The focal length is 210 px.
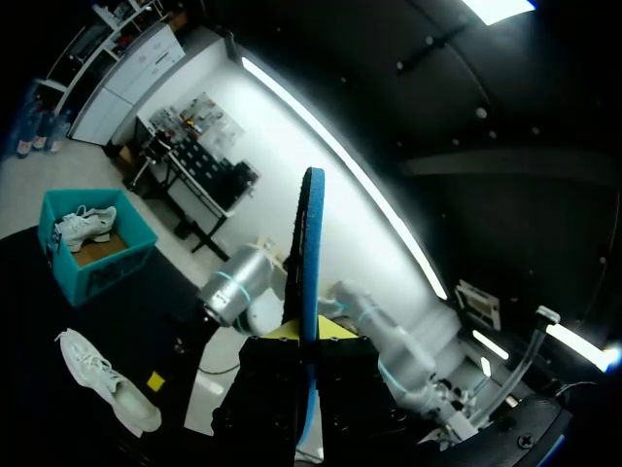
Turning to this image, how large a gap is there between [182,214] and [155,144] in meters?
1.27

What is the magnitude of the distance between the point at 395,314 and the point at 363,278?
1261mm

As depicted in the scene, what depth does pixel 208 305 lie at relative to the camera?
0.34 metres

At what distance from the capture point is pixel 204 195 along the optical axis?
2.35 m

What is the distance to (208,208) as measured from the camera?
9.461 feet

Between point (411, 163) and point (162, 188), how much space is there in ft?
12.51

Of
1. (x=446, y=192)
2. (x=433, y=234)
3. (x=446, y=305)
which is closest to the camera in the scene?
(x=446, y=192)

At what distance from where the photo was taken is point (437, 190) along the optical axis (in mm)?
2843

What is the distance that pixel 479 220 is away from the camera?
91.07 inches

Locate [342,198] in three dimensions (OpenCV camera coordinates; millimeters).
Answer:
(501, -647, 3271)

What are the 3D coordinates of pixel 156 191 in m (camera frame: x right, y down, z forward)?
(-2.504, -0.771, 2.569)

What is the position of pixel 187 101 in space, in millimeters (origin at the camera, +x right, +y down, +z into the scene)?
(-2094, -2302, 2399)

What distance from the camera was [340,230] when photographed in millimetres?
3353

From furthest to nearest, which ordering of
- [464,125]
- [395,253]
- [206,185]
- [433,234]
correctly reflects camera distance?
[395,253]
[433,234]
[206,185]
[464,125]

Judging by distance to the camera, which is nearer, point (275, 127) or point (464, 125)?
point (464, 125)

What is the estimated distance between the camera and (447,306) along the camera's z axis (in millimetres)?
4085

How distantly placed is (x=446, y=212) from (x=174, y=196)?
15.093ft

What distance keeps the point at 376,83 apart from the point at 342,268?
2.93m

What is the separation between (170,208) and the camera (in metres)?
2.73

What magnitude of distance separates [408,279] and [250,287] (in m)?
4.13

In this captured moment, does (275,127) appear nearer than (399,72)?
No

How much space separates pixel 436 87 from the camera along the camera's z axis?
1.35 m

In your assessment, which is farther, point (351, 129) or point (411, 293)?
point (411, 293)
